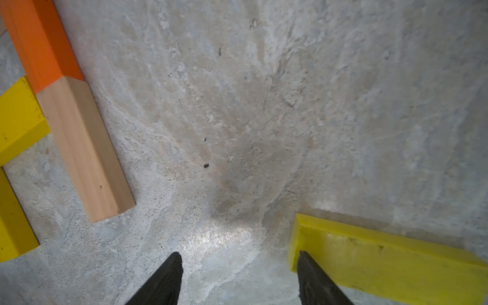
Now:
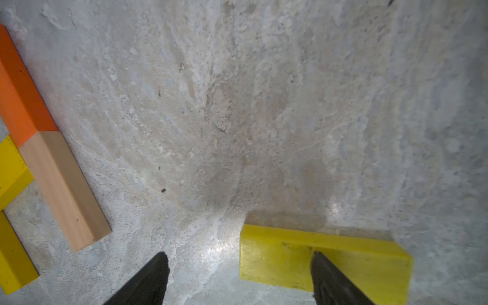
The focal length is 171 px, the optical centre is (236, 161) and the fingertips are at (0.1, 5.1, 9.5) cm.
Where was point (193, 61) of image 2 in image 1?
[269, 18]
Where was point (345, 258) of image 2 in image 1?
[419, 262]
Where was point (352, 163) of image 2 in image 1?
[436, 160]
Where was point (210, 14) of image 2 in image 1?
out of view
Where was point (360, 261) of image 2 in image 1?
[436, 267]
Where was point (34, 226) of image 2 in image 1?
[40, 189]
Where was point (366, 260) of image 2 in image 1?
[444, 266]
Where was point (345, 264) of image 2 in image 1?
[418, 268]
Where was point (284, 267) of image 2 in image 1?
[345, 264]
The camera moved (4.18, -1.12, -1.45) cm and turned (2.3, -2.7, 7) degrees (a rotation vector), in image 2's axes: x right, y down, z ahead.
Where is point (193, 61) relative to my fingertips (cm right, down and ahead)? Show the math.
Match in image 1: (269, 18)
Lens distortion: small
Corrected for the turn = (269, 18) rotated by (-2.3, 2.7, -7) degrees = (259, 25)
Shift in x = 259 − 193 = 66 px
Pixels from centre = 259 − 236 = 23 px
Depth = (focal length × move right − pixels from centre × move ahead) / shift = (171 × 4.18 − 23 × (-1.45)) / 66 = (714.78 − (-33.35)) / 66 = 748.13 / 66 = 11.3 cm
Right of the camera ≈ -2.9 cm
Down from the camera ≈ -6.2 cm
From the fingertips = (right, down, depth) − fingertips = (-2.9, -6.2, 11.3) − (0.1, 5.1, 9.5) = (-3.0, -11.3, 1.8) cm
If I closed now, would that point be between the fingertips? no
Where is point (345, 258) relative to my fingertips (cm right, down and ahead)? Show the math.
Match in image 1: (419, 262)
Lens distortion: small
Corrected for the turn = (419, 262) rotated by (-2.3, 2.7, -7) degrees = (454, 252)
Shift in x = 454 − 345 = 109 px
Pixels from centre = 454 − 236 = 218 px
Depth = (focal length × move right − pixels from centre × move ahead) / shift = (171 × 4.18 − 218 × (-1.45)) / 109 = (714.78 − (-316.1)) / 109 = 1030.88 / 109 = 9.5 cm
Right of the camera ≈ 6.0 cm
Down from the camera ≈ 5.0 cm
From the fingertips = (right, down, depth) − fingertips = (6.0, 5.0, 9.5) − (0.1, 5.1, 9.5) = (5.9, -0.1, 0.0) cm
If I closed now, would that point be between the fingertips? no
